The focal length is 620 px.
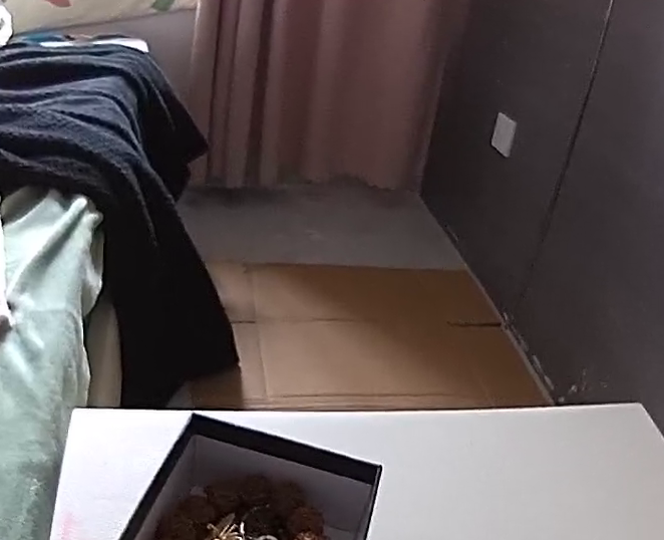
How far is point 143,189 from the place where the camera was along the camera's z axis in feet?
2.592

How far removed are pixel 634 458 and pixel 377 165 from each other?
1.409 metres

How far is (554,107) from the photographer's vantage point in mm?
1181

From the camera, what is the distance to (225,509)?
292 mm

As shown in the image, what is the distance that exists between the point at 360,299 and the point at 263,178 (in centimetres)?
50.9

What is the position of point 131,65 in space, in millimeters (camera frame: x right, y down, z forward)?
(-369, -403, 1095)

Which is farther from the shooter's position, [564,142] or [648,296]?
[564,142]

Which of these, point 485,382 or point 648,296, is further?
point 485,382

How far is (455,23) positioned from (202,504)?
155.8 centimetres

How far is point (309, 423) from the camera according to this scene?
0.392 m

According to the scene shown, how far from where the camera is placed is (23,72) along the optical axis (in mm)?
995

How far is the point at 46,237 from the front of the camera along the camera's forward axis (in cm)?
54.4

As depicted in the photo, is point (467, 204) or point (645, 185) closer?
point (645, 185)

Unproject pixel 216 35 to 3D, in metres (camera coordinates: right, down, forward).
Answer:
(-0.274, -0.590, 1.439)

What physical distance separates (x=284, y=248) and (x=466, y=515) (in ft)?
3.899

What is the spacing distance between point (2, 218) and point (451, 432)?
482 mm

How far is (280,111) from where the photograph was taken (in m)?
1.591

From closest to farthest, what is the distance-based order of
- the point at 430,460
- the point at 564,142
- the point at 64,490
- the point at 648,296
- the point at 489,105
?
the point at 64,490 < the point at 430,460 < the point at 648,296 < the point at 564,142 < the point at 489,105

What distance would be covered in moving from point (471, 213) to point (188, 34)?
856 mm

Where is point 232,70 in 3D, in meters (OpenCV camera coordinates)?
(-0.241, -0.508, 1.488)

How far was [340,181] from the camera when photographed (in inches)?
73.50

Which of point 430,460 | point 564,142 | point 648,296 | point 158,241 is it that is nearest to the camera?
point 430,460

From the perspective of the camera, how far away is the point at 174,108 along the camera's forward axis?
1180mm
